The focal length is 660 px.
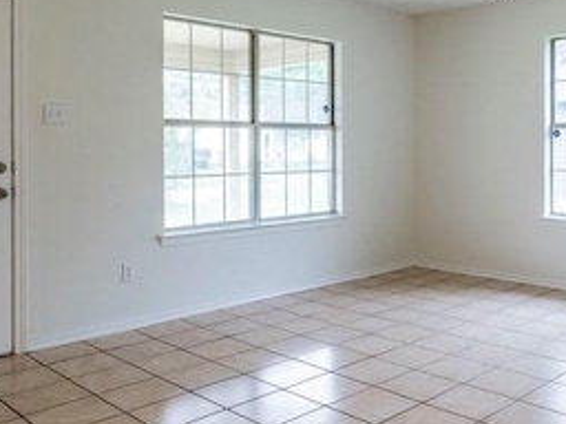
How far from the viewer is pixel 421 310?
4770 millimetres

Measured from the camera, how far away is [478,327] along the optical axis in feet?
14.0

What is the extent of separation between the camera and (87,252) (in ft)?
14.8

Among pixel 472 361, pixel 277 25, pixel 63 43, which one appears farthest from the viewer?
pixel 277 25

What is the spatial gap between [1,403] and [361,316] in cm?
219

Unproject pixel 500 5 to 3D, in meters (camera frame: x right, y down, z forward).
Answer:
(1.92, -1.82, 5.44)

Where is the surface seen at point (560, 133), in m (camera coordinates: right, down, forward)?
(2.34, -0.66, 5.21)

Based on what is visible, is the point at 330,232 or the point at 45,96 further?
the point at 330,232

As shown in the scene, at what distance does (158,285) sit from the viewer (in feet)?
15.8

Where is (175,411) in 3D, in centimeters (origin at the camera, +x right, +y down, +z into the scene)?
(-45, 90, 325)

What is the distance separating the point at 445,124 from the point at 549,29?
1.35 meters

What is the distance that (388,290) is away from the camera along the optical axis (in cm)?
545

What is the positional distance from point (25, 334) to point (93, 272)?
511 mm

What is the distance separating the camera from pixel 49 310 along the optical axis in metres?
4.38

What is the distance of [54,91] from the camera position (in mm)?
4301

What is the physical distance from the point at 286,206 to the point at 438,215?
1584 mm

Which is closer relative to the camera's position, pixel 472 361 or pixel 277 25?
pixel 472 361

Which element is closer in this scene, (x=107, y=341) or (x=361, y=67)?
(x=107, y=341)

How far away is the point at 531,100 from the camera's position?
5295 millimetres

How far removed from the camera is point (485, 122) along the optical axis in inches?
224

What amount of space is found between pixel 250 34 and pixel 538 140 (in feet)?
8.29

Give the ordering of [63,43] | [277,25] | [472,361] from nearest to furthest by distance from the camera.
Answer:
[472,361] → [63,43] → [277,25]

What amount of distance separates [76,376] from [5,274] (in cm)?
81
